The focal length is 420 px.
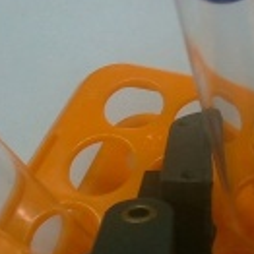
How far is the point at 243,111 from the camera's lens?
75 mm

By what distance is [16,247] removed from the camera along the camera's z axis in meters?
0.107

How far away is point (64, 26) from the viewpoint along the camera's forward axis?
0.238 metres

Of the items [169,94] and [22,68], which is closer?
[169,94]

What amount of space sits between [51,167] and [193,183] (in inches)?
2.26

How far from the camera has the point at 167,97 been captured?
5.06 inches

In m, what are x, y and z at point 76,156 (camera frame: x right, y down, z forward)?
(-0.013, 0.008, 0.124)

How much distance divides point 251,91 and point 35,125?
0.140 m

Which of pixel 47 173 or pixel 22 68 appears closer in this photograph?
pixel 47 173

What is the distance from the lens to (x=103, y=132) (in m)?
0.125

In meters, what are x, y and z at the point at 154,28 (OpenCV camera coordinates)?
(0.015, -0.051, 0.224)

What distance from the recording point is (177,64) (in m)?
0.205

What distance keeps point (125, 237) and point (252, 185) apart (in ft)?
0.109

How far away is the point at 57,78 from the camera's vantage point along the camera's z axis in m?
0.214

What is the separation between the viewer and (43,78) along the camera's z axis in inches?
8.49

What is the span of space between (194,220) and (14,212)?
0.127 feet
